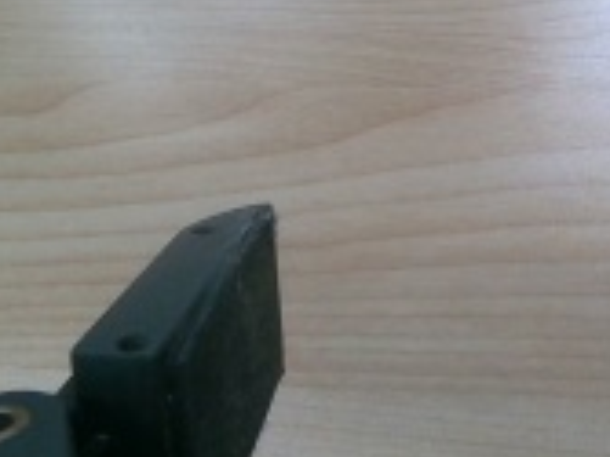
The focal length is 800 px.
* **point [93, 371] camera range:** 7 cm
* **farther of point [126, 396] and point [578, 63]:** point [578, 63]
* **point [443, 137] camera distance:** 18 cm
